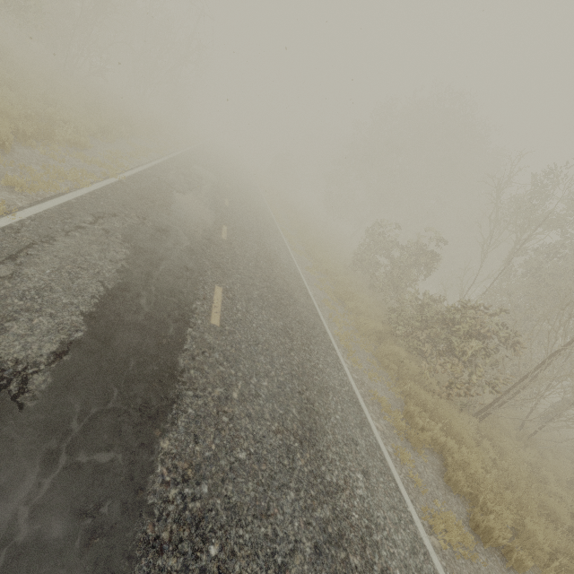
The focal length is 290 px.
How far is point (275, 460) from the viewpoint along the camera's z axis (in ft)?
12.1

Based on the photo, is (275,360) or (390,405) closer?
(275,360)

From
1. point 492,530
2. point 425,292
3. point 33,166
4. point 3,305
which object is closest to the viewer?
point 3,305

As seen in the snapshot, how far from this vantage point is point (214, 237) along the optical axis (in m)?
9.26

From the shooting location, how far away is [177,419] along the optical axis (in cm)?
335

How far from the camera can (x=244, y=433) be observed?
12.2ft

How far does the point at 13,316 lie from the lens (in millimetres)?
3303

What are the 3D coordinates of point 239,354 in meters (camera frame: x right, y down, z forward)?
(-0.82, 1.18, 5.02)

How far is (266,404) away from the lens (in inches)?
174

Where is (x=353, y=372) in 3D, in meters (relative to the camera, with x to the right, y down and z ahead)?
(1.77, 2.27, 7.60)

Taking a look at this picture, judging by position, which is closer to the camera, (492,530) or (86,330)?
(86,330)

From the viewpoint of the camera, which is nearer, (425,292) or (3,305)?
(3,305)

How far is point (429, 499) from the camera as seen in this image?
5.21m

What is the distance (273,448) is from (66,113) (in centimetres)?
1365

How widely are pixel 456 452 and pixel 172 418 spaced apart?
21.3 ft

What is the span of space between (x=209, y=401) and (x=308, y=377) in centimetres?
247

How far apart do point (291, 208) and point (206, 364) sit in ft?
83.5

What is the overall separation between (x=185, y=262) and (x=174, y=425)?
4188 mm

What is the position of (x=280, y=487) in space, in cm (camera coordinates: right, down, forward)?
(-8, 238, 340)

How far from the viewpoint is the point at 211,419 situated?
3611 mm

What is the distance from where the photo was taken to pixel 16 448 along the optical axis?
236 cm

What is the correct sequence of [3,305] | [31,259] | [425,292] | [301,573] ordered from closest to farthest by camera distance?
[301,573] < [3,305] < [31,259] < [425,292]
